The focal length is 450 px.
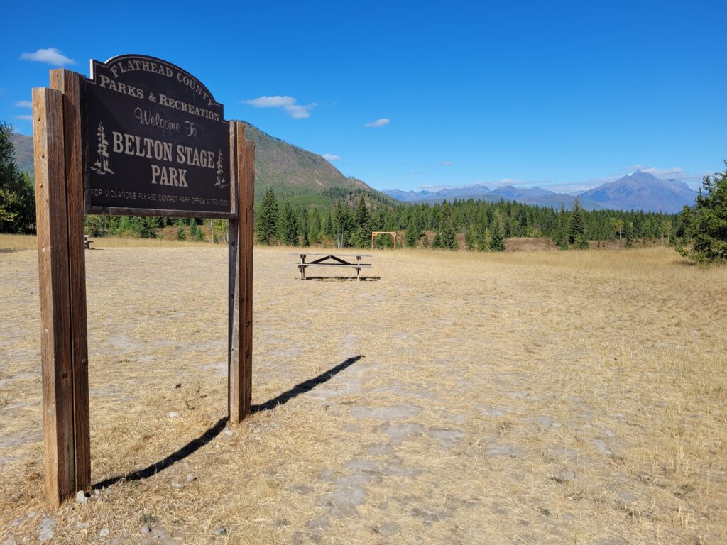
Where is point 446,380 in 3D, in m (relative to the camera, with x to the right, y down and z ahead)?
(1.04, 1.35, 5.58)

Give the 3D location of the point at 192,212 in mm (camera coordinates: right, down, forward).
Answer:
(-1352, -473, 3514)

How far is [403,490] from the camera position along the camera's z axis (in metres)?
3.15

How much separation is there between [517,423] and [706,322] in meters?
7.75

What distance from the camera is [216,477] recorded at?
10.9 ft

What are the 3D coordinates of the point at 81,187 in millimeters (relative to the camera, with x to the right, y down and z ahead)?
(-1768, -532, 2793)

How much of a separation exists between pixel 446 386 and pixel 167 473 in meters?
3.18

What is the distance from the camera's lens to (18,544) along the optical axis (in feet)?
8.28

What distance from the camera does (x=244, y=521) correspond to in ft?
9.16

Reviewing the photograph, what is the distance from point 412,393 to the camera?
510 centimetres

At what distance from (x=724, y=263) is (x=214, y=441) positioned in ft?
81.0

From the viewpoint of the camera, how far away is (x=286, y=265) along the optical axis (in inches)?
847

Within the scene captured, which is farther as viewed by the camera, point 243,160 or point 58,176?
point 243,160

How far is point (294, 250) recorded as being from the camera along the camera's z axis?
33.4m

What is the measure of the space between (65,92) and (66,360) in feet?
5.43

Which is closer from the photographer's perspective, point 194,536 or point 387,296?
point 194,536

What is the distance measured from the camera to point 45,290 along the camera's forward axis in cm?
272

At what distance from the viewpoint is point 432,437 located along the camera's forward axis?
3.99 m

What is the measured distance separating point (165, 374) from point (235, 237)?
2439mm

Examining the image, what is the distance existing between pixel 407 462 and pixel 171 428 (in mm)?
2161

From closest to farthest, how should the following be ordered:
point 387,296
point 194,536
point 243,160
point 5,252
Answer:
point 194,536, point 243,160, point 387,296, point 5,252

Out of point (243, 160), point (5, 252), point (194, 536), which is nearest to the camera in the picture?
point (194, 536)
